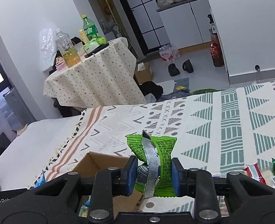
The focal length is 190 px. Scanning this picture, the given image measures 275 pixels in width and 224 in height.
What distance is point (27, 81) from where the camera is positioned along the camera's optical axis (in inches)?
60.98

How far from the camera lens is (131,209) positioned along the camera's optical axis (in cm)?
32.7

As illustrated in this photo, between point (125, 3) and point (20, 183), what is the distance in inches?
129.52

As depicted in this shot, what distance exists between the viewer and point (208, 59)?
6.865ft

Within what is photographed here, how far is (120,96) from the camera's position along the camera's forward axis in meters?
1.006

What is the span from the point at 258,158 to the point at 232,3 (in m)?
1.272

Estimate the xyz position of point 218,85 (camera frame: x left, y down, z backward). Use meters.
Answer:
(-0.716, -0.243, -1.537)

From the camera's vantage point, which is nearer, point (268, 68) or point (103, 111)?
point (103, 111)

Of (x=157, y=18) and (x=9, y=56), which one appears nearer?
(x=9, y=56)

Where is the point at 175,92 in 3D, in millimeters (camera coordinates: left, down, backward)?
(-361, -185, -1736)

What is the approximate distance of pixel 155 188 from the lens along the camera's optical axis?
0.126 m

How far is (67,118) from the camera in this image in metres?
1.033

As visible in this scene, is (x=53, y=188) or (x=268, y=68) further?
(x=268, y=68)

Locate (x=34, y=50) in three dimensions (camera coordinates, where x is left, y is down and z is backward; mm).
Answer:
(1073, -623, -1616)

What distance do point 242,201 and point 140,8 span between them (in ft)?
11.405

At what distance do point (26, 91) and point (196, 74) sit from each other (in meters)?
1.764

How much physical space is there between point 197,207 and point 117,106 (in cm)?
82.5

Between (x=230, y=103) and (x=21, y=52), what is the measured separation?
181.9 cm

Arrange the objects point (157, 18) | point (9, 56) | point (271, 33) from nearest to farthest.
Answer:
point (271, 33), point (9, 56), point (157, 18)

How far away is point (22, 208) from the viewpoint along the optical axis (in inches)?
2.05

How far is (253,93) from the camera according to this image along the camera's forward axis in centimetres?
49.9

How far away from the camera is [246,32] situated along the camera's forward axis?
1.169 meters

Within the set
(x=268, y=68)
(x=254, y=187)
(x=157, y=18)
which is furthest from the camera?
(x=157, y=18)
